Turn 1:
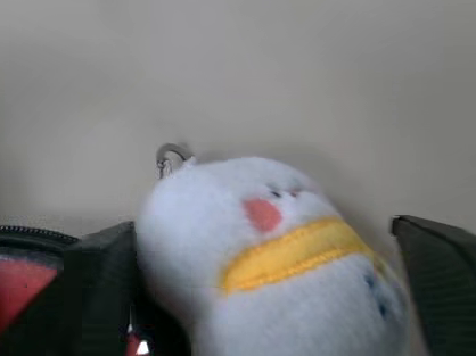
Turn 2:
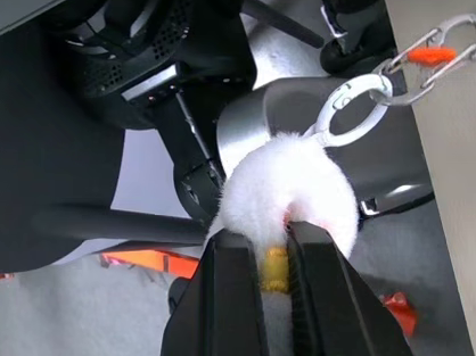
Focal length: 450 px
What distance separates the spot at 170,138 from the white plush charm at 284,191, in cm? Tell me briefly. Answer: About 24.3 cm, straight-line.
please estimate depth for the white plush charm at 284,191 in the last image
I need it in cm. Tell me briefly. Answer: 9.3 cm.
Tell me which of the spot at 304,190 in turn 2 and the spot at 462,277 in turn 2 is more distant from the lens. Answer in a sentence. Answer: The spot at 462,277 in turn 2 is farther.
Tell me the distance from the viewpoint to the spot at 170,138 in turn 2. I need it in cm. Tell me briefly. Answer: Roughly 32.7 cm.
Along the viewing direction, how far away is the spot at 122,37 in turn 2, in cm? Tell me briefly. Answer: Approximately 28.5 cm.
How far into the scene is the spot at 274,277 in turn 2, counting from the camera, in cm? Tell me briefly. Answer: Somewhere near 8.3 cm.
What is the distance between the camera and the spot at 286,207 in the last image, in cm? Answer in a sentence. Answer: I'd say 9.2 cm.
